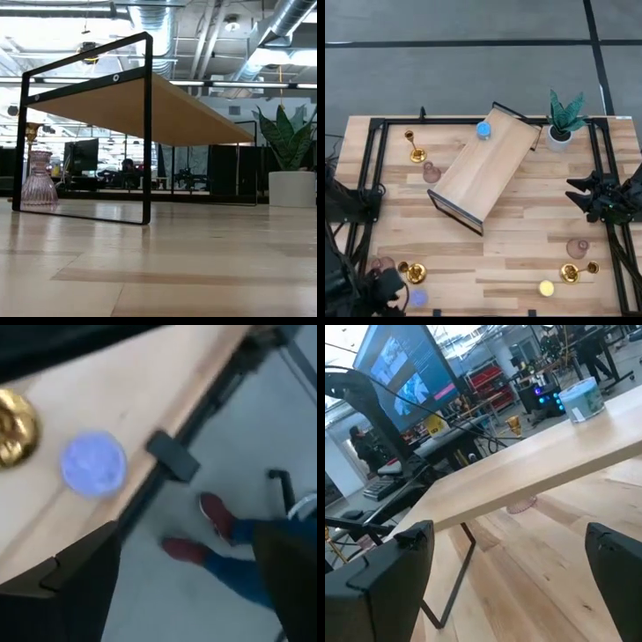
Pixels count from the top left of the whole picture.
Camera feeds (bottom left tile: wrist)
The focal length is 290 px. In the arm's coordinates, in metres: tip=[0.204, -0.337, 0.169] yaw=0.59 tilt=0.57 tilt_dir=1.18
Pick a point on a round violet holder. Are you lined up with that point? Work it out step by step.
Round violet holder: pixel (93, 464)
Where the gripper would land: (88, 501)
Offset right in the image ~ -0.003 m
Offset up in the image ~ 0.031 m
Image right, in the arm's axes = (cos(yaw), sin(yaw)) = (cos(0.59), sin(0.59)) = (0.831, 0.556)
Image up, in the arm's axes = (-sin(yaw), cos(yaw)) = (-0.556, 0.831)
Move = offset right * image right + offset up * image up = -0.003 * (0.831, 0.556) + 0.031 * (-0.556, 0.831) = (-0.020, 0.024) m
New position = tip + move = (0.204, -0.337) + (-0.020, 0.024) = (0.184, -0.313) m
Length of the move = sqrt((-0.020)**2 + 0.024**2) = 0.031 m
Lined up (within 0.02 m)? 0.031 >= 0.02, so no
